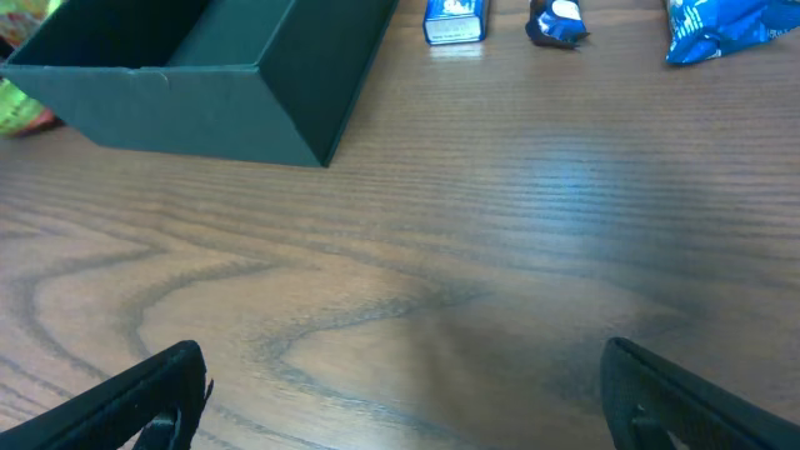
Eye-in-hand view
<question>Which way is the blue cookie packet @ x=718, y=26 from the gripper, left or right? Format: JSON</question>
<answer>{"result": "right"}</answer>
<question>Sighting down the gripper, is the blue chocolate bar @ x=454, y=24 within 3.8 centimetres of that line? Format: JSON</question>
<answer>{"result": false}</answer>
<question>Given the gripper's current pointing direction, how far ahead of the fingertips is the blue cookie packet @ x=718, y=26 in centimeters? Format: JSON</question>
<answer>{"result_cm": 14.9}</answer>
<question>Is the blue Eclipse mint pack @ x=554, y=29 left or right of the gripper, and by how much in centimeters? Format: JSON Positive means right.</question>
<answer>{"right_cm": 9.1}</answer>
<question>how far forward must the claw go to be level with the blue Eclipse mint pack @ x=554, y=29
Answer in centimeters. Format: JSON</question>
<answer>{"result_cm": 19.0}</answer>
